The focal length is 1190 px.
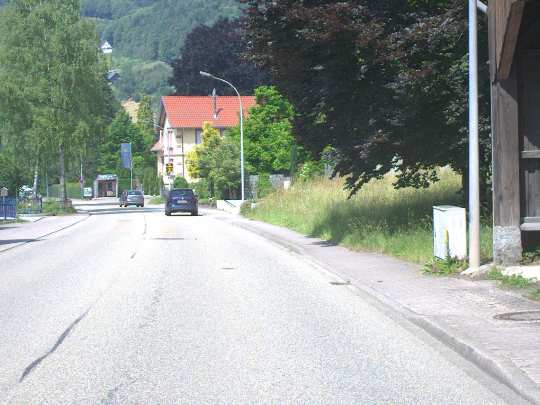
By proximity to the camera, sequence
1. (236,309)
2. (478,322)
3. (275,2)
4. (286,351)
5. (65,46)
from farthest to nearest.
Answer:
(65,46), (275,2), (236,309), (478,322), (286,351)

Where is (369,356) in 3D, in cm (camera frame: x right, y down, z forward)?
(89, 136, 1058)

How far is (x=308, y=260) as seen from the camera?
24159 millimetres

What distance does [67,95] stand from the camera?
75.4 meters

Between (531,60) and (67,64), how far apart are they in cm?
6028

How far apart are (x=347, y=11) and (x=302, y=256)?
5541 millimetres

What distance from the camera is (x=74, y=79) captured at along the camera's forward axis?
74953 mm

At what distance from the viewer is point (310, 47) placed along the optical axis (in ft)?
80.3

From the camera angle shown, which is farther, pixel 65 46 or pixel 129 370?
pixel 65 46

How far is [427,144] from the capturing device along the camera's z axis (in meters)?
24.7

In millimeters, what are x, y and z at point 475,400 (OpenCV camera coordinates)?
(1466, 1402, 8483)

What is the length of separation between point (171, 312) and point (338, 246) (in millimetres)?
13138

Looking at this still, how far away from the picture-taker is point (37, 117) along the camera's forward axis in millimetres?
75757

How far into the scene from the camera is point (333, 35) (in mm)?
23735

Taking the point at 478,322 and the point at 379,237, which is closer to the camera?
the point at 478,322

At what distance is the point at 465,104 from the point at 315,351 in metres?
12.9

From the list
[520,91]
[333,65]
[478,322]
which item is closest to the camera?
[478,322]

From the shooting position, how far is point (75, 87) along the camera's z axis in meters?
75.1

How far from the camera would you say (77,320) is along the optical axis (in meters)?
12.9

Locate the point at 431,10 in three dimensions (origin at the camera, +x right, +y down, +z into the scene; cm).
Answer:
(364, -430, 2674)

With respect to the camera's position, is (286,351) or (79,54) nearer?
(286,351)

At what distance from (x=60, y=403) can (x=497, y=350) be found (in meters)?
3.99

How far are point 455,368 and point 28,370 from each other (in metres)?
3.54
